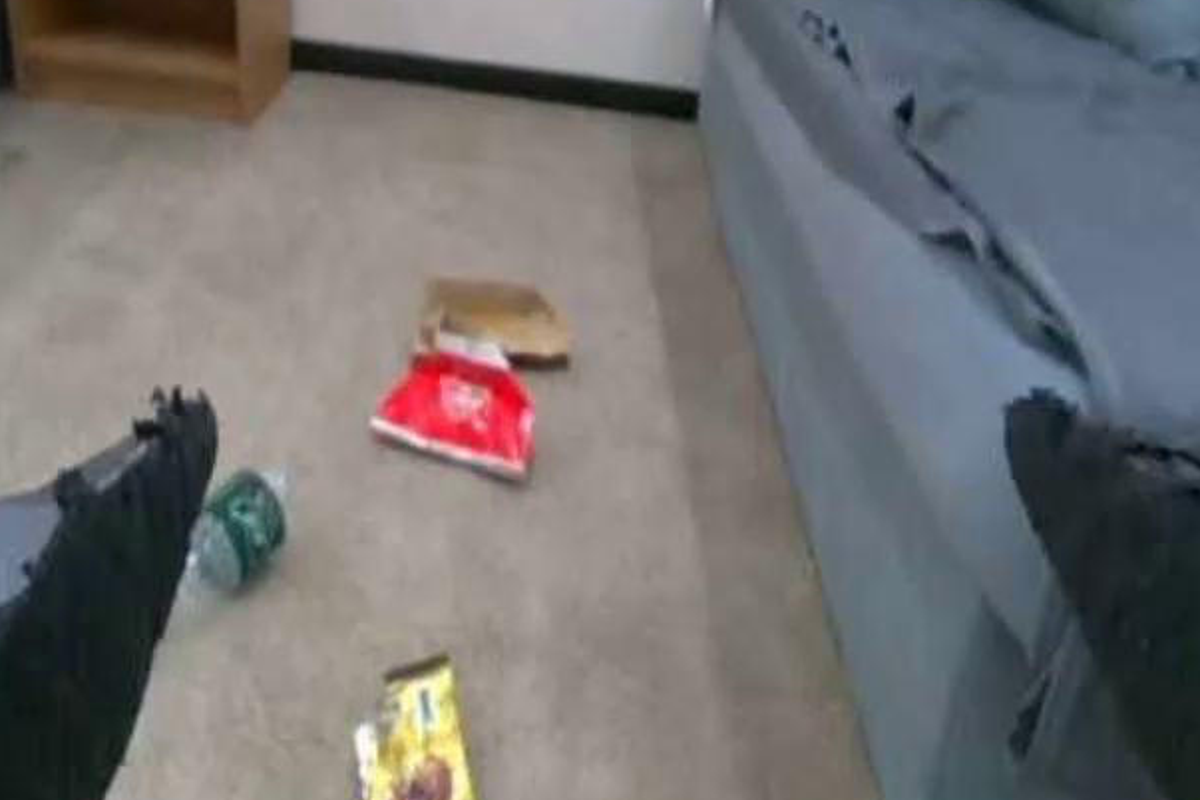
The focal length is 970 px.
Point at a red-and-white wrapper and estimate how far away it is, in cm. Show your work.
Location: (458, 404)
Endpoints: (400, 380), (532, 423)
Apparent span = √((532 - 400)² + (423 - 380)²) = 139 px
Real span ≈ 14.7 cm
Distance from the camera = focal length · real span / apparent span = 970 · 14.7 / 139 = 102.6 cm
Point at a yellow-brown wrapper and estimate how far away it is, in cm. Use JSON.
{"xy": [412, 757], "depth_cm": 68.1}
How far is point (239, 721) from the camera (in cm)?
70.9
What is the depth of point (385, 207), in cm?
147.1
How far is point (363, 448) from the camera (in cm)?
98.8
